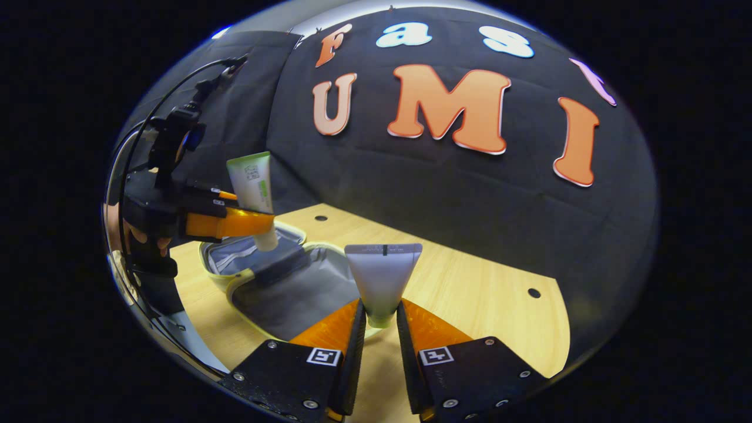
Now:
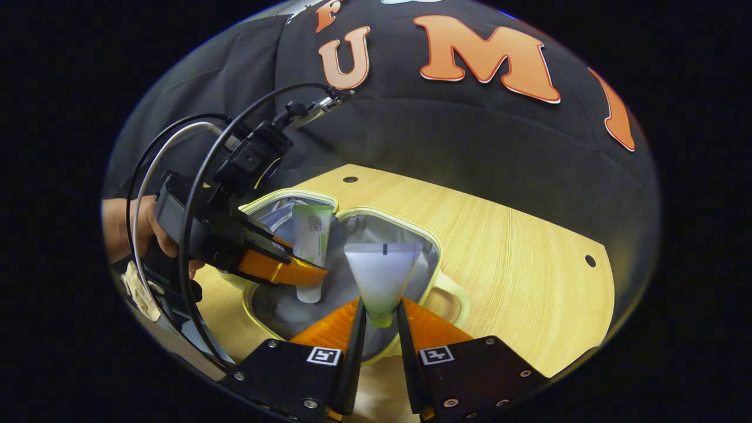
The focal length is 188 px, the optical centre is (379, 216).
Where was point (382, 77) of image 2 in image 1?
[357, 128]
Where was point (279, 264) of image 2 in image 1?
moved
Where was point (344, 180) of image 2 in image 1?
[316, 217]
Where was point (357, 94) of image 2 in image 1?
[336, 141]
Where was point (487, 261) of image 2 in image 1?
[422, 292]
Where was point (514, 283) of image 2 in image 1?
[446, 310]
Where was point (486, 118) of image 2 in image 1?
[437, 172]
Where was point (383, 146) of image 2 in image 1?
[352, 191]
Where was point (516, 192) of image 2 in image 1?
[461, 236]
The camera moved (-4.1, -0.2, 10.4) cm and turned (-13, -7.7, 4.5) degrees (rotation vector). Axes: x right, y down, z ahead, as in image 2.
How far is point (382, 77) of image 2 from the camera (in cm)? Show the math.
Match in image 1: (357, 128)
Lens distortion: too large to triangulate
Depth ≈ 42.2 cm
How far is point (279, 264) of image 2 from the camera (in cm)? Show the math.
Match in image 1: it moved, so can't triangulate
Depth ≈ 15.3 cm
